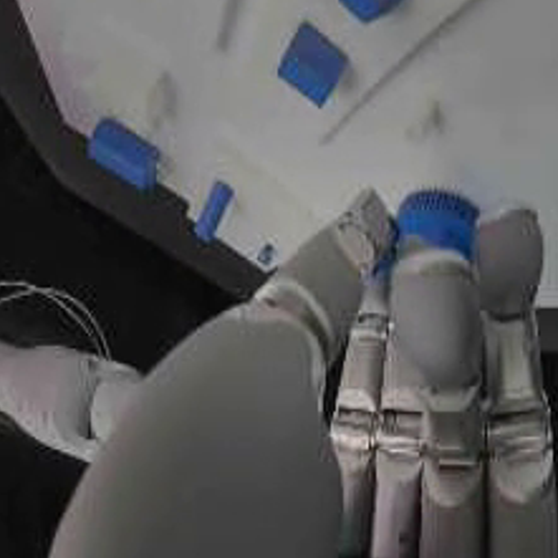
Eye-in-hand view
### Please tell me the depth of the spot at x=190, y=36 as seen from the camera.
1: 32.2 centimeters 2: 7.8 centimeters 3: 3.9 centimeters 4: 15.9 centimeters
4

### What's the distance from my viewpoint to the spot at x=344, y=188?
1: 14.7 centimeters 2: 21.5 centimeters
2

### Please determine how far apart the spot at x=448, y=6 and the spot at x=435, y=82 are.
1: 0.8 centimeters 2: 1.7 centimeters 3: 7.3 centimeters 4: 3.5 centimeters
4

### In this picture, how far from the camera is the spot at x=435, y=82?
1: 12.3 centimeters 2: 6.2 centimeters 3: 24.6 centimeters
1

### The spot at x=61, y=94 is less than 61 centimeters from camera, true?
1: Yes 2: No
1

### How much farther away does the spot at x=268, y=130 sit than the spot at x=448, y=6?
1: 11.4 centimeters 2: 6.2 centimeters
1

### What's the camera's distance to the spot at x=455, y=183?
1: 23.3 centimeters 2: 16.0 centimeters
2

